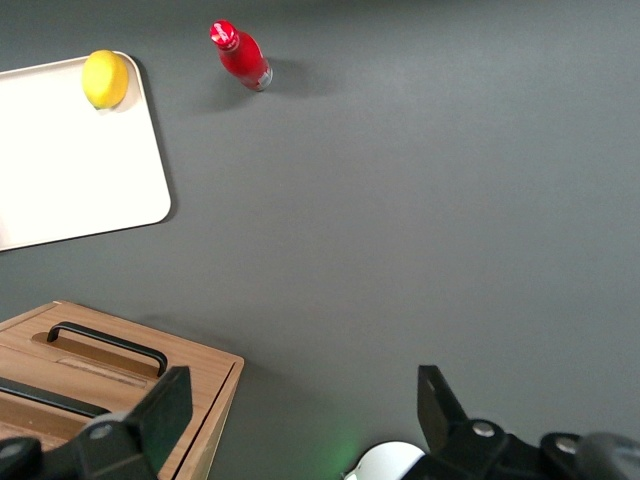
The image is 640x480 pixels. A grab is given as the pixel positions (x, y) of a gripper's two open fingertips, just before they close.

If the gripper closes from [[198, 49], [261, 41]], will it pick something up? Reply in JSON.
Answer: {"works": true}

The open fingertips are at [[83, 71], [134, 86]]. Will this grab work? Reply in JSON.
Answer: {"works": true}

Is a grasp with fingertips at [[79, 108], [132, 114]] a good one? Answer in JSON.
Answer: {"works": false, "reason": "slips"}

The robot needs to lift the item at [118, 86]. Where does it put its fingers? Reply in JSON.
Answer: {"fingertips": [[81, 67], [137, 82]]}

